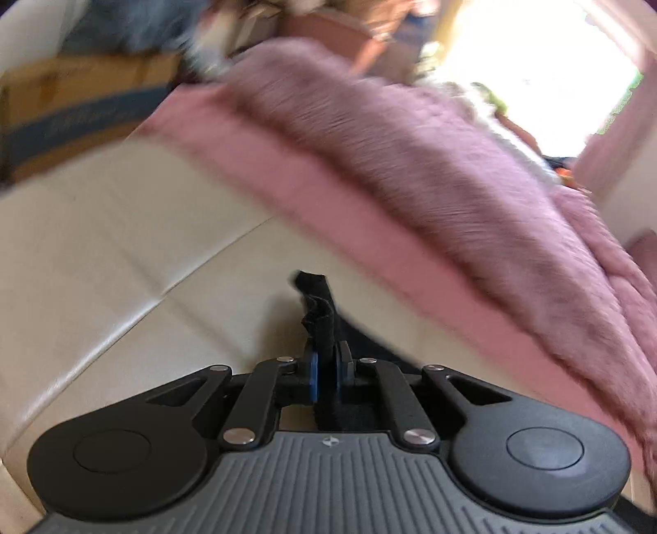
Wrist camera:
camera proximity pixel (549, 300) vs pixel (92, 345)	pixel (92, 345)
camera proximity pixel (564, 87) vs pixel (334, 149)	pixel (334, 149)
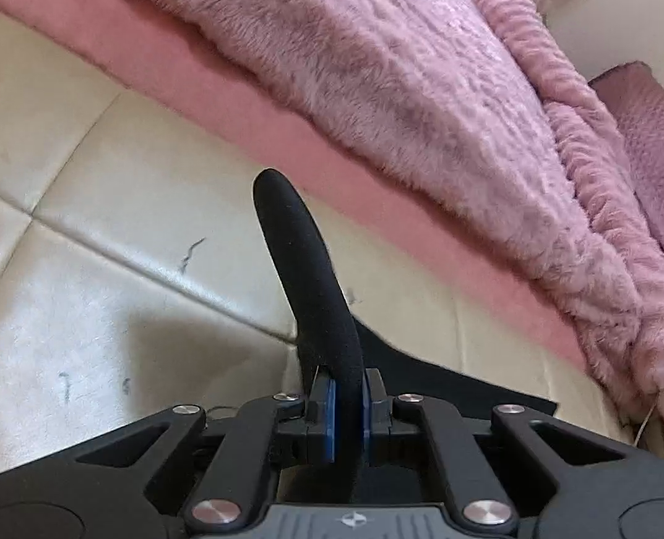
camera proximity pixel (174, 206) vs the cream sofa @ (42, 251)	the cream sofa @ (42, 251)
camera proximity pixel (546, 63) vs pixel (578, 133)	pixel (578, 133)
